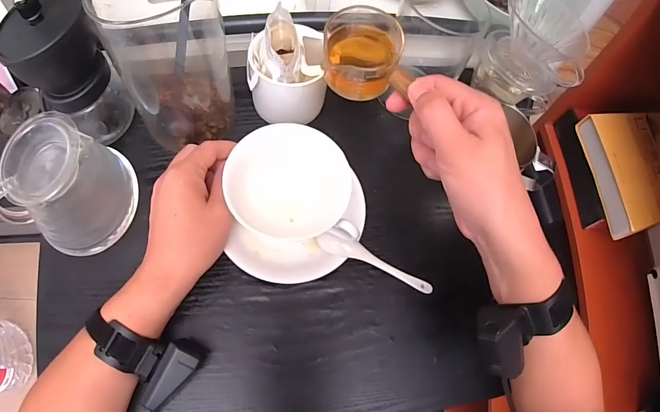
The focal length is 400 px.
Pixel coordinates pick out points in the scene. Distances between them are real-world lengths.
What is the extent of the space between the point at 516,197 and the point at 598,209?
366 mm

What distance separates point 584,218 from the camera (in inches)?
20.54

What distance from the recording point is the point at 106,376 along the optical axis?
0.26m

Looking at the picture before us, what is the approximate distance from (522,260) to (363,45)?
219 mm

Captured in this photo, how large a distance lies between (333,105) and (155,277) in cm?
26.6

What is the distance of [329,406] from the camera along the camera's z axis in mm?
332

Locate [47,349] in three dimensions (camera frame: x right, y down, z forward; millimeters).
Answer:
(-283, 150, 310)

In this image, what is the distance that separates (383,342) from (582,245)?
1.188ft

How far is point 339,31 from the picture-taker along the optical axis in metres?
0.29

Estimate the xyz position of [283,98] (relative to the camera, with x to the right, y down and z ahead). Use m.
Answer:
(-0.045, -0.107, 0.380)

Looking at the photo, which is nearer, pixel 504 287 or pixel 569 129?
pixel 504 287

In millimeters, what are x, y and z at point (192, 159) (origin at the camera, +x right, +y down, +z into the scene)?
(-116, -40, 322)

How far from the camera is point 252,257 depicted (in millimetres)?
360

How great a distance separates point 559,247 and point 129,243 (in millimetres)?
647

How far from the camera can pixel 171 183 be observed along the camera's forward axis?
31.2 cm

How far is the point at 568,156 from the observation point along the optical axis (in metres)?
0.55

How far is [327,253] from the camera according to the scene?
0.37 metres

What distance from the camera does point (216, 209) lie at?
31.8cm

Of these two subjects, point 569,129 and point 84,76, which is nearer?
point 84,76

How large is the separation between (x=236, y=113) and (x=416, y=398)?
35.1cm
